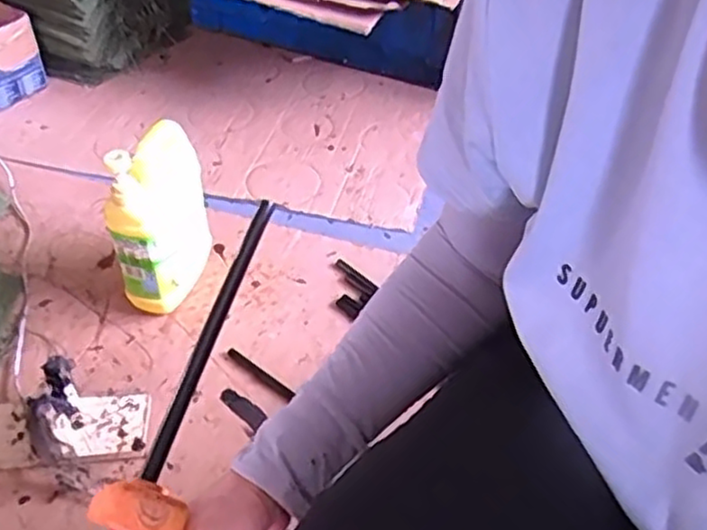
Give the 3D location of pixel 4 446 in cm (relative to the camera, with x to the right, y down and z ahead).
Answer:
(-38.2, 19.9, 78.8)

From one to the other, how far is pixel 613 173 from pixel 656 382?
0.09m

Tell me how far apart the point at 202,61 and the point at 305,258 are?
618 millimetres

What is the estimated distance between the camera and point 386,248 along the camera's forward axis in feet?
3.47

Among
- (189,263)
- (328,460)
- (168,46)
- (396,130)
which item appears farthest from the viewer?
(168,46)

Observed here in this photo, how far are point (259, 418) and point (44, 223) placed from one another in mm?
482

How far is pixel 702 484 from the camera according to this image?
28.3 centimetres

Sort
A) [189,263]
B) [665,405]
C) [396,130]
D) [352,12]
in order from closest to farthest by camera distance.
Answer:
[665,405] → [189,263] → [352,12] → [396,130]

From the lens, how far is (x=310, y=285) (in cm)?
99.5

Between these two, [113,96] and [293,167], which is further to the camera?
[113,96]

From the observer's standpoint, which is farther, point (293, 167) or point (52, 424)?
point (293, 167)

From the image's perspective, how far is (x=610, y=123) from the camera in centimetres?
28.8

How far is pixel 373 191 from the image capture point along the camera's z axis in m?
1.15

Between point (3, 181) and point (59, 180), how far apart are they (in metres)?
0.08

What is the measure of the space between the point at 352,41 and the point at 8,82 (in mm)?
628

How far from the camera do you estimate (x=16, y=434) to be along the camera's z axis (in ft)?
2.61

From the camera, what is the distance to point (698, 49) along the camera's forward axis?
24.2 centimetres

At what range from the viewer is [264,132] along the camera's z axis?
1254 mm

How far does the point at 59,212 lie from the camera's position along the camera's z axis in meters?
1.09

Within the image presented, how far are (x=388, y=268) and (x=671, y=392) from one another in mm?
747

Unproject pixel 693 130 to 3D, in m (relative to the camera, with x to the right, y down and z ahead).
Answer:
(0.119, -0.047, 0.252)

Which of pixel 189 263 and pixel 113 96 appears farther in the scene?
pixel 113 96

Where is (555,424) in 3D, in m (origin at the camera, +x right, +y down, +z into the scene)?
(0.098, 0.078, 0.352)
